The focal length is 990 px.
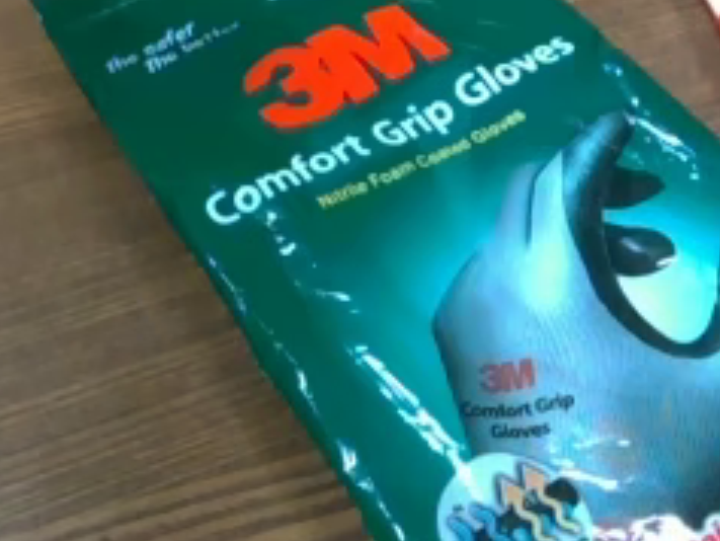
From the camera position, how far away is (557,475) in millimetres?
209

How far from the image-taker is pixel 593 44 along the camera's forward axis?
0.28m

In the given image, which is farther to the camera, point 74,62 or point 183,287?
point 74,62

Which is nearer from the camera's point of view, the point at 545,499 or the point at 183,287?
the point at 545,499

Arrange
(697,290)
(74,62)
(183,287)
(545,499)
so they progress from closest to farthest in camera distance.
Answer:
(545,499) < (697,290) < (183,287) < (74,62)

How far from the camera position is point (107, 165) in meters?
0.28

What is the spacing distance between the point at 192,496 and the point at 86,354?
0.05m

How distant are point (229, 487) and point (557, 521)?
0.237 ft

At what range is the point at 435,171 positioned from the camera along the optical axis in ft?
0.83

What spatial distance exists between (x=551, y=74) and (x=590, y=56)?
14 millimetres

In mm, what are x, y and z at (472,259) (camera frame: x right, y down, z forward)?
(27, -3, 240)

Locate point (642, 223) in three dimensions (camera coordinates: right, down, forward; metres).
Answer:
(0.069, -0.012, 0.244)

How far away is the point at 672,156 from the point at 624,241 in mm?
31

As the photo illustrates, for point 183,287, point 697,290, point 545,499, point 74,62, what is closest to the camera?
point 545,499

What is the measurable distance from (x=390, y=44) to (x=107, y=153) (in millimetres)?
87

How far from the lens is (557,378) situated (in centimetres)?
22.2

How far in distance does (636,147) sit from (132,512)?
0.506 ft

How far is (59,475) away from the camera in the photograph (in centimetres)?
22.6

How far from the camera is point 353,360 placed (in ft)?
0.74

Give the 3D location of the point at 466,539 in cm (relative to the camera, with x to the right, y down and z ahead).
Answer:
(2.1, 5.4, 20.3)

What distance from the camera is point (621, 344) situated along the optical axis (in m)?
0.23

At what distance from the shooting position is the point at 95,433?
23.2 cm

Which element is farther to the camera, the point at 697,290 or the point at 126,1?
the point at 126,1
